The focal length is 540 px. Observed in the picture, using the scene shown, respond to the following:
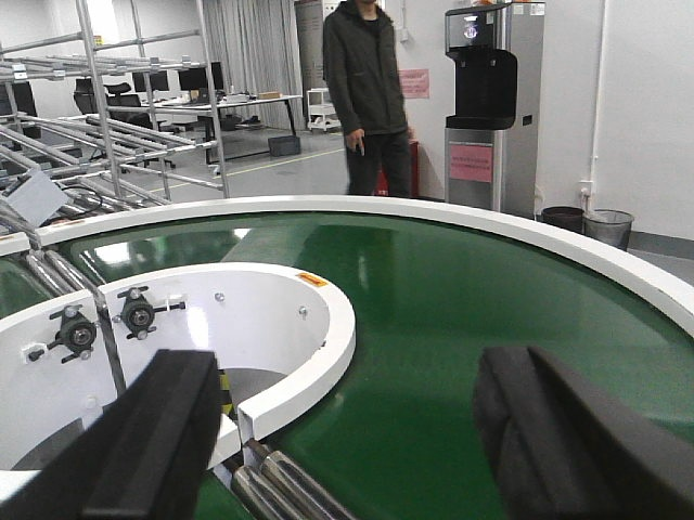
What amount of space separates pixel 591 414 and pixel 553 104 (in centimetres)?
319.3

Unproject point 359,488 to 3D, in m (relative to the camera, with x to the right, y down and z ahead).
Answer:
(0.014, 0.256, 0.565)

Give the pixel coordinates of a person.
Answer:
(369, 98)

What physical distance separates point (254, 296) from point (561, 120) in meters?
2.477

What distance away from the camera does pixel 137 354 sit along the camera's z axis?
3.464ft

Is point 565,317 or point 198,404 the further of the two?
point 565,317

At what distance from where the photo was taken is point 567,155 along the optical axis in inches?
118.25

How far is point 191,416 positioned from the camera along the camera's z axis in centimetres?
9.8

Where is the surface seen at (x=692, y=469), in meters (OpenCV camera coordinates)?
(0.048, 0.031, 0.074)

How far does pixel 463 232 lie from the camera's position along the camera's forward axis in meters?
1.282

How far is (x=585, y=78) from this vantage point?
2.839 m

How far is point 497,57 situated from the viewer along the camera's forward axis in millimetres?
2806

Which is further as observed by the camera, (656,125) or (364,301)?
(656,125)

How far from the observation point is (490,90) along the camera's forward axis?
2.898 meters

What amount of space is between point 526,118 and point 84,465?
311.7 cm

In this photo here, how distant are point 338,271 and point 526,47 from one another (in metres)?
2.233

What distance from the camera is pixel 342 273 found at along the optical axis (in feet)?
3.617
